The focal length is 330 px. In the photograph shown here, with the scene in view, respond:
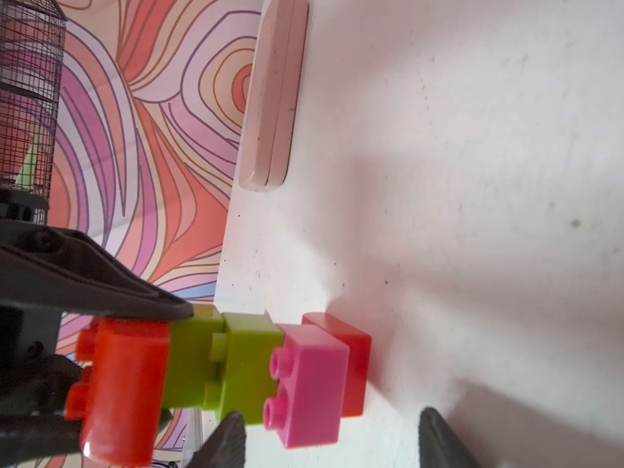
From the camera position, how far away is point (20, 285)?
0.353 ft

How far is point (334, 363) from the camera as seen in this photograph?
4.51 inches

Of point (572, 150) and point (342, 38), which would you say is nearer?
point (572, 150)

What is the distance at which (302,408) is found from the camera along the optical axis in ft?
0.363

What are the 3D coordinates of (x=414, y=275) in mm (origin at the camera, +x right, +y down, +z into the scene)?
(38, 14, 115)

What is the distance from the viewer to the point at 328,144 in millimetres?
208

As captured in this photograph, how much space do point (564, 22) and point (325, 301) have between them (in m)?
0.145

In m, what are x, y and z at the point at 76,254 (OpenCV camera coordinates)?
(-0.084, 0.007, 0.123)

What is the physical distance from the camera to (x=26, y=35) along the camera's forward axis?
1.696 feet

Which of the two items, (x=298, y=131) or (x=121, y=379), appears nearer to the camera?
(x=121, y=379)

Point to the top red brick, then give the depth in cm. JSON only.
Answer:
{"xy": [121, 389], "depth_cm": 9.9}

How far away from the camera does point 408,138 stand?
12.7cm

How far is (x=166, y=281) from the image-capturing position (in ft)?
2.135

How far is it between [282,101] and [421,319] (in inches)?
9.28

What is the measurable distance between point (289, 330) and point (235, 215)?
1.332ft

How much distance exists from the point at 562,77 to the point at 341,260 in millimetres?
114

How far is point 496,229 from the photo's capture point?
0.278ft

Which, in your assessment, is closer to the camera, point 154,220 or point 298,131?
point 298,131
